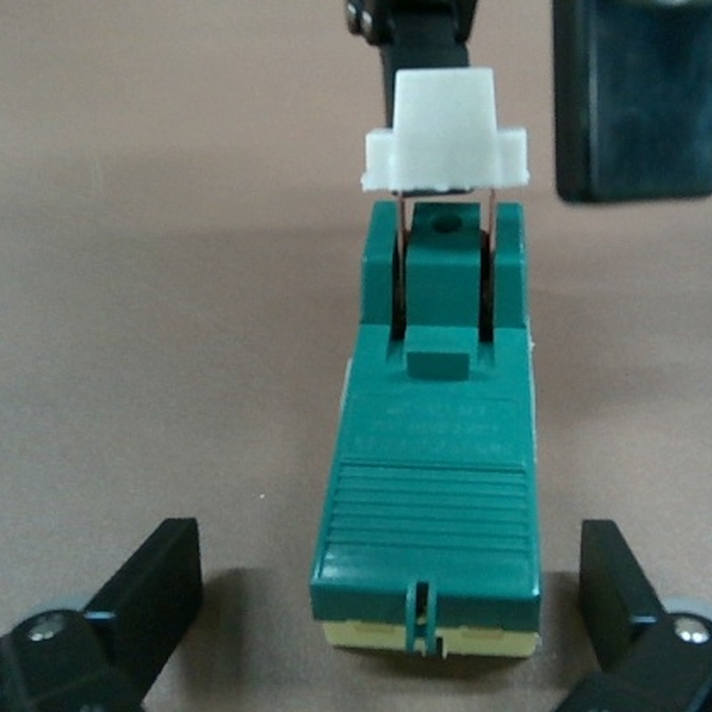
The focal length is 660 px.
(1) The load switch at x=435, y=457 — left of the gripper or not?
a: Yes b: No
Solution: b
